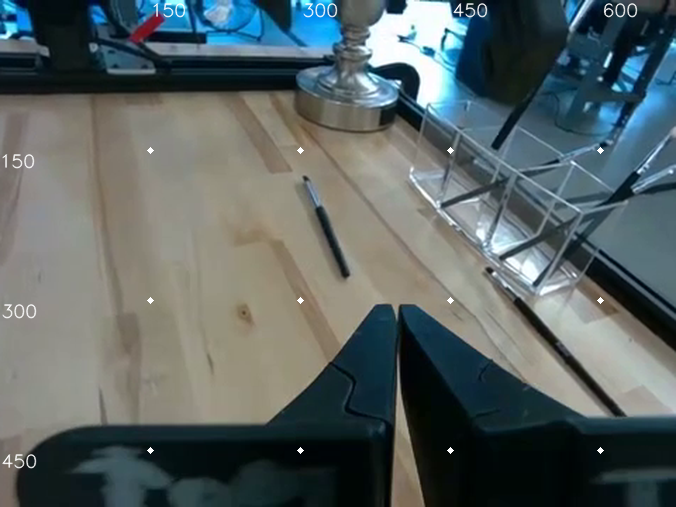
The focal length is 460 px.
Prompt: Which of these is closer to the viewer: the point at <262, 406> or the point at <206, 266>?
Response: point at <262, 406>

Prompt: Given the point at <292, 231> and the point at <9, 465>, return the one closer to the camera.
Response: point at <9, 465>

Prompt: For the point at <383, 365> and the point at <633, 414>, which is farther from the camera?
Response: point at <633, 414>

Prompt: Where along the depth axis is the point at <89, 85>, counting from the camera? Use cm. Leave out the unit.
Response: 50.9

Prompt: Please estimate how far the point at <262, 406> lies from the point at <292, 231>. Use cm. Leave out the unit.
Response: 15.6

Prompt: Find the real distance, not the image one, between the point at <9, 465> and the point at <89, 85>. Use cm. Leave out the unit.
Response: 42.8

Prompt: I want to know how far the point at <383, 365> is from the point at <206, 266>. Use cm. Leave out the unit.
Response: 26.7

